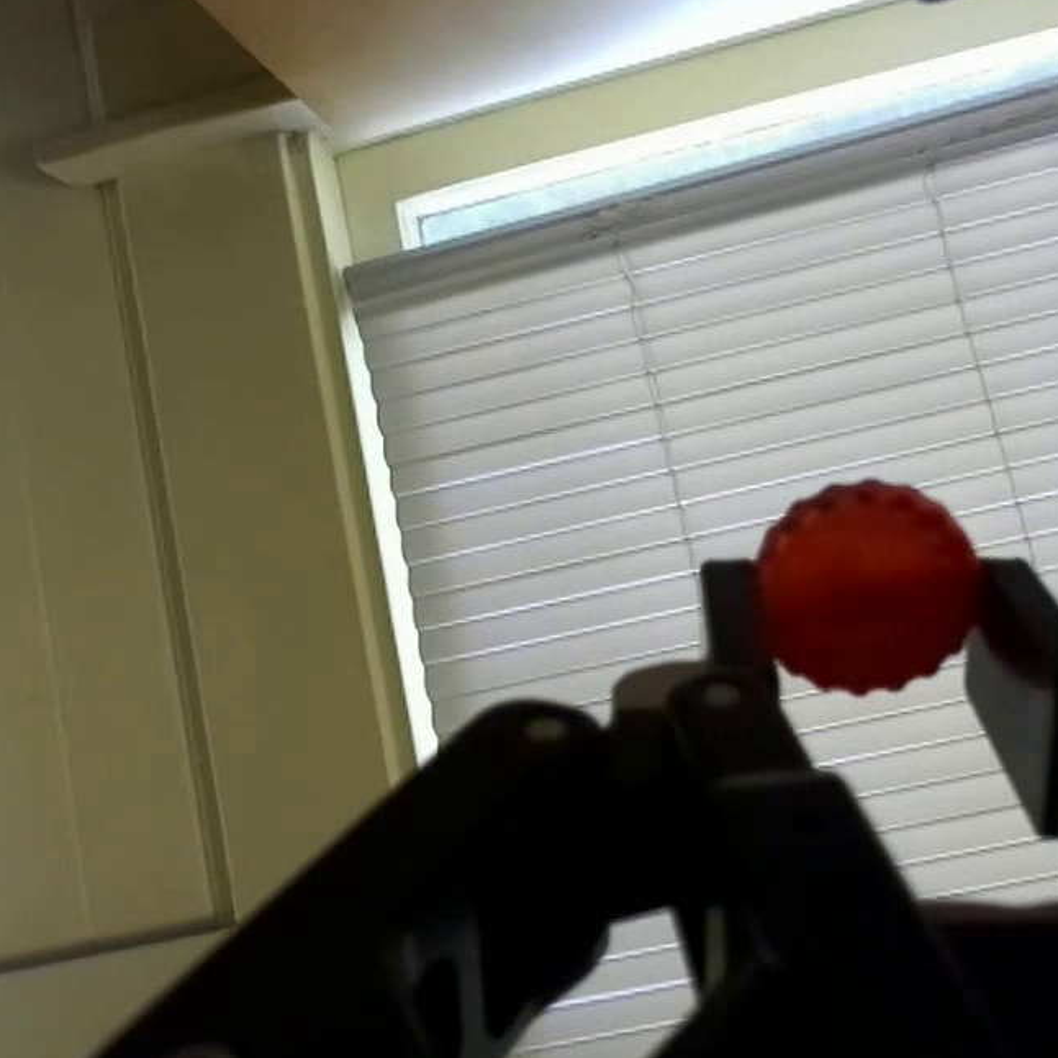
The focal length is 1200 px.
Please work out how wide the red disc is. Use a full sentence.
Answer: In reality, the red disc is 2.9cm wide.
